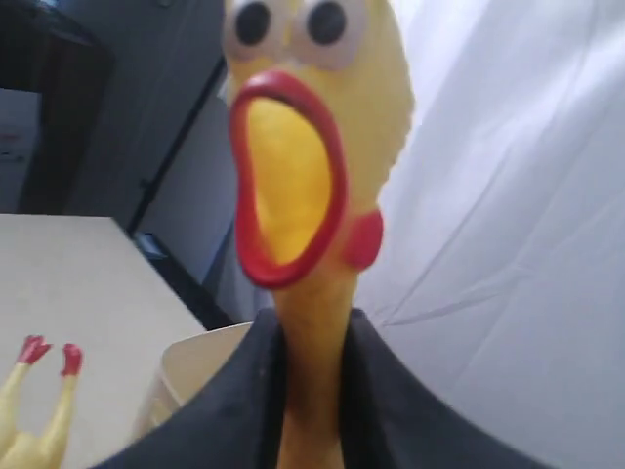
The z-distance from the camera to the spot at <622, 231> is sixty-four centimetres.
The actual distance between the spot at <551, 25> and the spot at <62, 45> is close to one hundred forty-six centimetres.
Between the spot at <329, 388> and the spot at <201, 336>, the more distant from the lens is the spot at <201, 336>.
The spot at <62, 45> is at a depth of one hundred fifty-six centimetres.
The depth of the spot at <456, 172> is seventy-nine centimetres.
